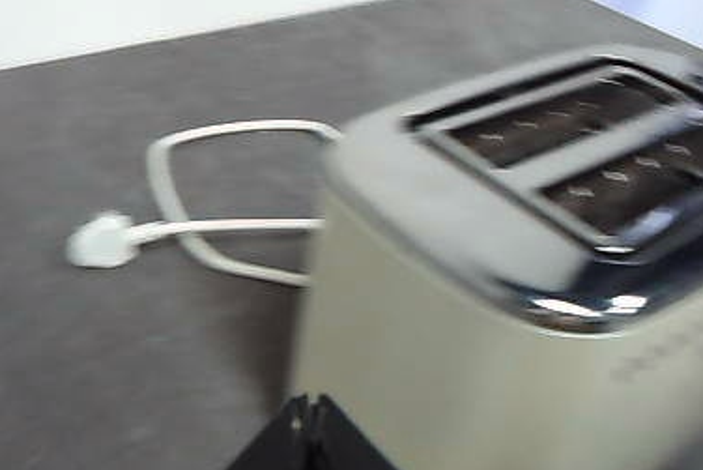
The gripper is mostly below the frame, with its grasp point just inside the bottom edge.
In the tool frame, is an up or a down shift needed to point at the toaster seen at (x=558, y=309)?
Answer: Down
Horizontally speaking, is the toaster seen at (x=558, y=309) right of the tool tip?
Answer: Yes
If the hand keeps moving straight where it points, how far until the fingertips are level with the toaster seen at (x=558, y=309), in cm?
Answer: Around 15.0 cm
